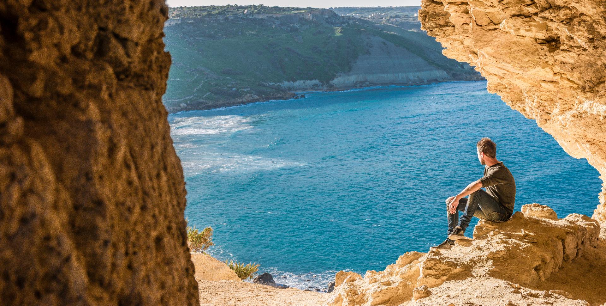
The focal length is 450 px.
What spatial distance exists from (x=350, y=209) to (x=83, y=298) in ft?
120

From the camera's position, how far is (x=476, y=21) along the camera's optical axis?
26.6ft

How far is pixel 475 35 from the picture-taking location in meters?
8.22

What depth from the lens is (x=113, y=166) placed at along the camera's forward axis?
2.42m

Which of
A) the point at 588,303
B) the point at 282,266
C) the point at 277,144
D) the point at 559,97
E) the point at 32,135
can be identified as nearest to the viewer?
the point at 32,135

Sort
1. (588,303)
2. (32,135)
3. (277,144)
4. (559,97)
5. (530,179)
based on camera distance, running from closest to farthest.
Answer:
(32,135) < (588,303) < (559,97) < (530,179) < (277,144)

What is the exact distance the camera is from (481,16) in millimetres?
7980

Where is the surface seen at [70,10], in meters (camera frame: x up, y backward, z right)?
(0.75, -2.36, -1.22)

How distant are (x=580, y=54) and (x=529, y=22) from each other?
0.91m

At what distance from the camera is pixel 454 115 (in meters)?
70.4

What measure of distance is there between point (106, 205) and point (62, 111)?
0.51 m

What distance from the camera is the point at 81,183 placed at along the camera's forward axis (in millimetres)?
2178

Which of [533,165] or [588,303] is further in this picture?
[533,165]

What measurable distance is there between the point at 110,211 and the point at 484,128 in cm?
6213

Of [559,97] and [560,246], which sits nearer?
[560,246]

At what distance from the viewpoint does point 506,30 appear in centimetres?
759

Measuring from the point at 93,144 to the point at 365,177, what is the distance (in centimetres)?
4354

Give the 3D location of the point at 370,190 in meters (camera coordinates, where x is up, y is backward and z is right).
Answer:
(-3.44, -41.53, 6.23)

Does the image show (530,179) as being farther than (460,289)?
Yes

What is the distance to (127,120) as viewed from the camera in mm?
2680

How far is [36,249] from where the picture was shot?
1885mm

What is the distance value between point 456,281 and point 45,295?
204 inches

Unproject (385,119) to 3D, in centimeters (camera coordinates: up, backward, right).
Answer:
(551, -7269, 1341)
